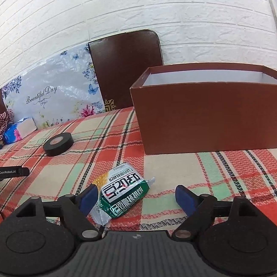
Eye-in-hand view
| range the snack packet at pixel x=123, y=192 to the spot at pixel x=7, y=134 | 62.2 centimeters. |
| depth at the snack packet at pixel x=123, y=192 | 14.6 centimeters. |
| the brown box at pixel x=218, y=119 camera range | 18.2 centimeters. |
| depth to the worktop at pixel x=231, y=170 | 17.2 centimeters. |
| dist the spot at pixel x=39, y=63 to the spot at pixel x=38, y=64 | 0.7 centimeters. |
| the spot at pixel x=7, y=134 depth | 47.8 centimeters. |
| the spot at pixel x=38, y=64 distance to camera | 45.5 centimeters. |
